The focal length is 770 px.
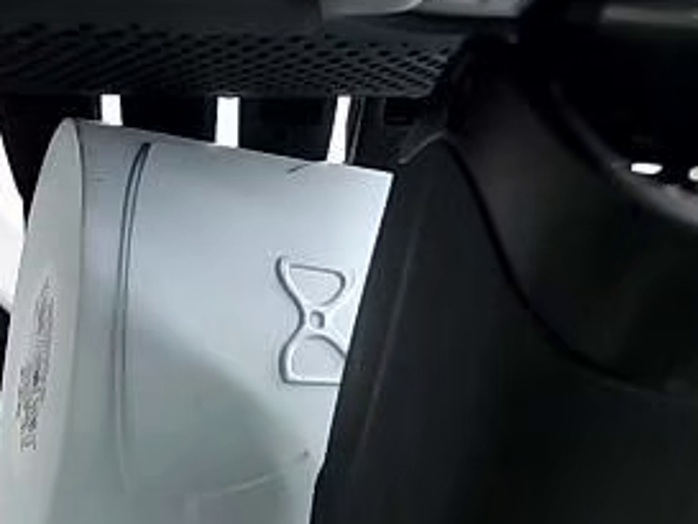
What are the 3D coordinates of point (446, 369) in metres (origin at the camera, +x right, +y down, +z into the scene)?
(0.008, 0.009, 0.066)

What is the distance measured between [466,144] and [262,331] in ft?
0.144

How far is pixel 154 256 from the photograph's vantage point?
0.308ft

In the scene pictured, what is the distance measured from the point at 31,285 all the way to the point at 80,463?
2.9 cm

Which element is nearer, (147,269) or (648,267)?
(648,267)

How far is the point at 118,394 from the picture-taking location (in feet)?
0.296

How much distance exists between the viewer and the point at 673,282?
2.15 inches

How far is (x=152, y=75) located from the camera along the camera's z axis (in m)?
0.088

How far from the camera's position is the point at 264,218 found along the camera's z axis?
0.101 m

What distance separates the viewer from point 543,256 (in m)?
0.057

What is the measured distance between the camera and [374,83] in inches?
3.42

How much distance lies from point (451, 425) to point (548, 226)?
0.063ft

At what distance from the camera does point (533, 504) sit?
2.53 inches

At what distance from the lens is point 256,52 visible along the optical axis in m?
0.080

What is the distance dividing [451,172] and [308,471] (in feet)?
0.162

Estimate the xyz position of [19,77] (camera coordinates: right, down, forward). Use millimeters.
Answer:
(-38, -21, 86)

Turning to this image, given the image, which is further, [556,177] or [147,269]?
[147,269]

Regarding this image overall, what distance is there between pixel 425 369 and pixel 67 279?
0.049 m

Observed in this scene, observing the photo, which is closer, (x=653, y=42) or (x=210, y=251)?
(x=653, y=42)

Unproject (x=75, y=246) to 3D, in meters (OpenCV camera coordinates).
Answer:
(-0.034, -0.002, 0.093)
